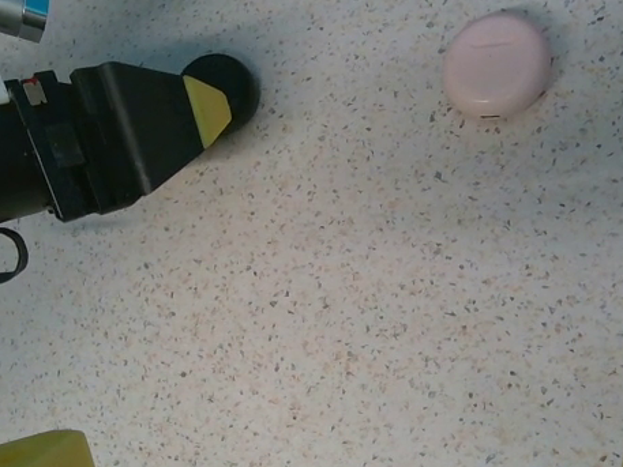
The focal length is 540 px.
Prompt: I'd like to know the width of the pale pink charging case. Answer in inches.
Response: 1.9 in

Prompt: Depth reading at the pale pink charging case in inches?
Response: 9.5 in

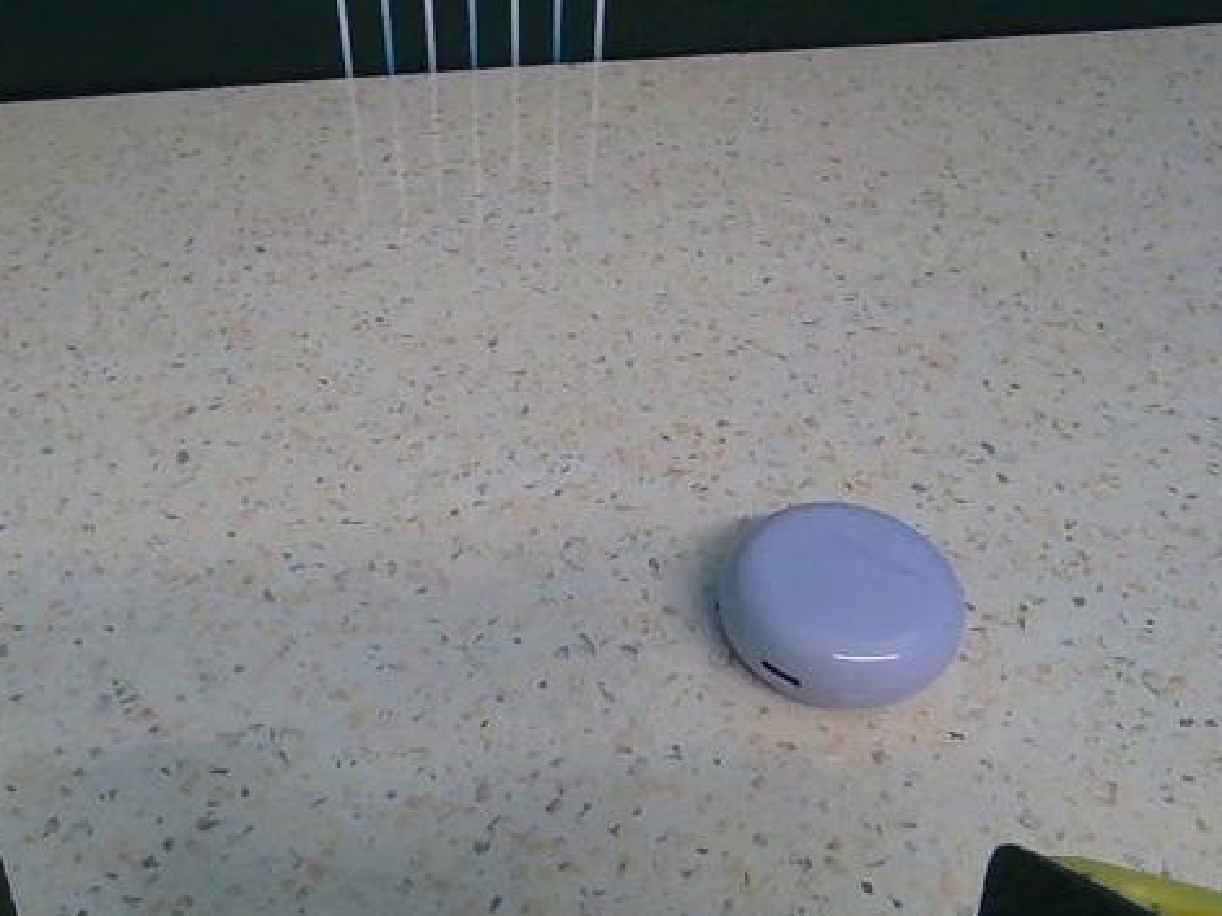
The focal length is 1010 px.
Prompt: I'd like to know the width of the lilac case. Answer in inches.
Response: 2.0 in

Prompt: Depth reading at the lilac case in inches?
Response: 8.0 in

